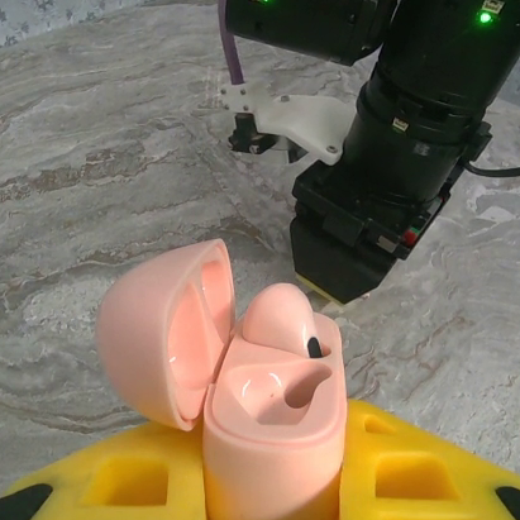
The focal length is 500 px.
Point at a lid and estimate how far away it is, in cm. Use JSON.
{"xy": [163, 337], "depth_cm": 6.2}
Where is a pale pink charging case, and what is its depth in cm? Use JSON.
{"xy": [271, 451], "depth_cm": 6.0}
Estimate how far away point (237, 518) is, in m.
0.065
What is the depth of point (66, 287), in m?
0.310
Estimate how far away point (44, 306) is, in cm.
29.8
